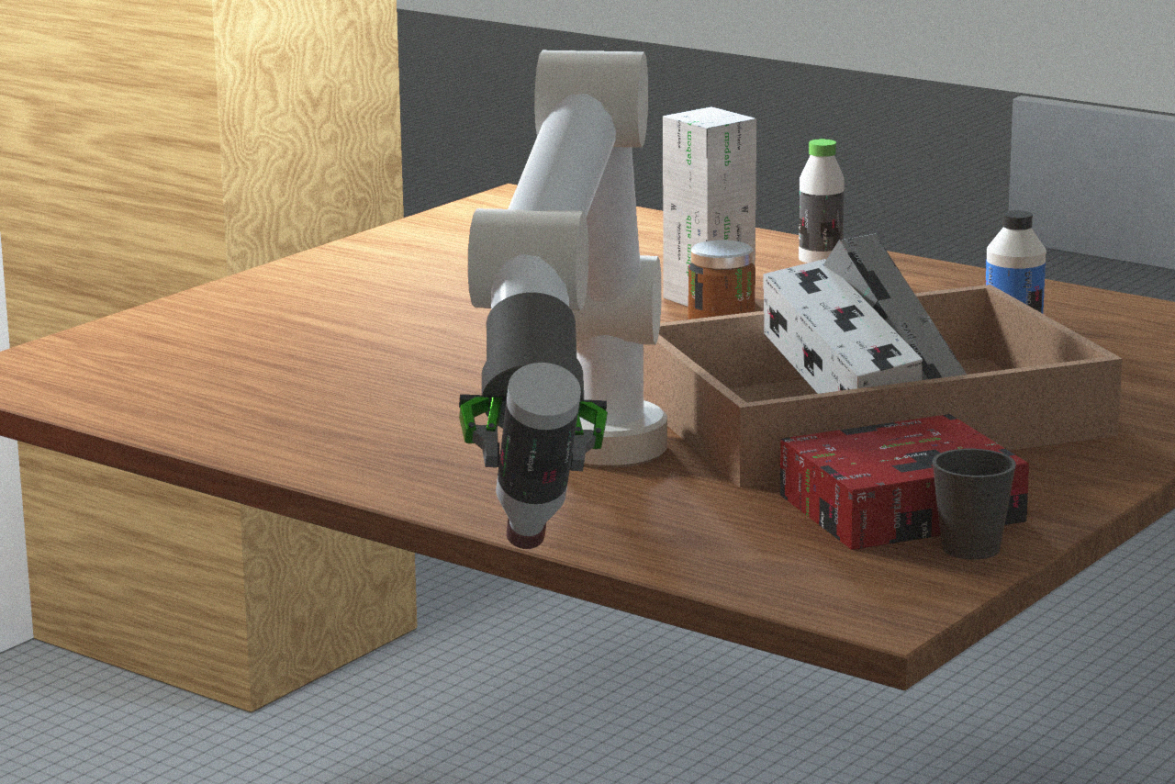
Report the point-to-point distance between the box seen at x=882, y=478 and the point at x=622, y=409.
0.29 meters.
Report the point-to-point distance between the cup seen at x=972, y=500 and the bottle seen at x=1018, y=261.
0.63 meters.
Report the point-to-point distance between the point at x=722, y=315 and the point at x=1025, y=709.
1.30 meters.
Report the point-to-point distance between the point at x=705, y=181 and the point at x=787, y=453.
0.57 meters.
Report the point-to-point distance between the point at x=535, y=286 and the point at x=820, y=180.
0.99 meters.
